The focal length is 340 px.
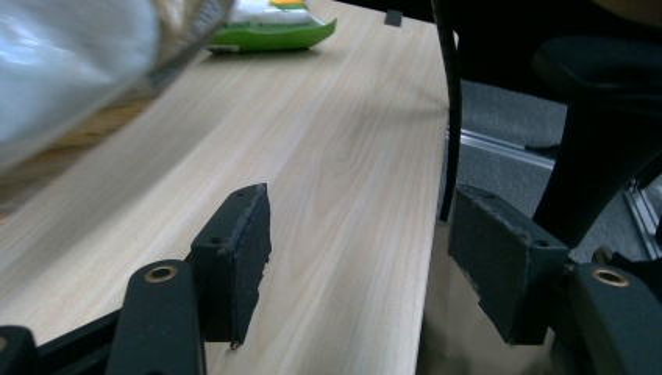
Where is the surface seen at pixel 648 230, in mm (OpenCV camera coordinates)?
(1019, 137, 1080)

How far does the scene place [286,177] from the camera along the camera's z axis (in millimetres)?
226

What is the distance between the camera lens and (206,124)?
0.254m

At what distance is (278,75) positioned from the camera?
311 mm

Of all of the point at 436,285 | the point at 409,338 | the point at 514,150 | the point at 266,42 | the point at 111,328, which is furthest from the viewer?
the point at 514,150

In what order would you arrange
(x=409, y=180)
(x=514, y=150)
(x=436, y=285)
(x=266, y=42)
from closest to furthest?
1. (x=409, y=180)
2. (x=436, y=285)
3. (x=266, y=42)
4. (x=514, y=150)

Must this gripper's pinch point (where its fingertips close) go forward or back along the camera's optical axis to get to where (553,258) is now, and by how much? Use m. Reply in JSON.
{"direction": "back", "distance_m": 0.043}

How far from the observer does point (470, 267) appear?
94mm

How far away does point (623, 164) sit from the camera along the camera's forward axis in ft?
1.132

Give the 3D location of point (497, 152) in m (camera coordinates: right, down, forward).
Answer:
(0.621, -0.133, 1.262)

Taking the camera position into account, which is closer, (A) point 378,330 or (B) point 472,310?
(A) point 378,330

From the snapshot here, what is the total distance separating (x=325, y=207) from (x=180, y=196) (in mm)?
89

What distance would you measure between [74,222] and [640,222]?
148.0 centimetres

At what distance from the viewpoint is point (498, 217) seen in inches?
3.24

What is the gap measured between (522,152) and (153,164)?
135.7 cm

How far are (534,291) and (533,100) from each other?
5.785 feet

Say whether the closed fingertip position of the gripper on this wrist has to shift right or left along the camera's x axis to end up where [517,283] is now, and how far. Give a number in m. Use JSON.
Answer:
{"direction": "right", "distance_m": 0.031}

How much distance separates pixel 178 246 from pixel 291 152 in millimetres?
98

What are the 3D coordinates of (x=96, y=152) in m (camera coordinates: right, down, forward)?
(-0.156, -0.024, 0.224)

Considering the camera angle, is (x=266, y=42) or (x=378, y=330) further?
(x=266, y=42)

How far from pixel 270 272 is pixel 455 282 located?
158mm

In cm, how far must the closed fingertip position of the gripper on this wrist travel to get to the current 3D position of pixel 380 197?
11.1

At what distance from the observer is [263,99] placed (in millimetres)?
284

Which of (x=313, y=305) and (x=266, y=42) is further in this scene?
(x=266, y=42)

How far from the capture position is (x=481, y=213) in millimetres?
88

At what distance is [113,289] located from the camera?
0.164 metres

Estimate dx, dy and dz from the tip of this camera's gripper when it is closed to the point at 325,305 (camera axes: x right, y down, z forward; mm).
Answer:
(-12, 51, 56)
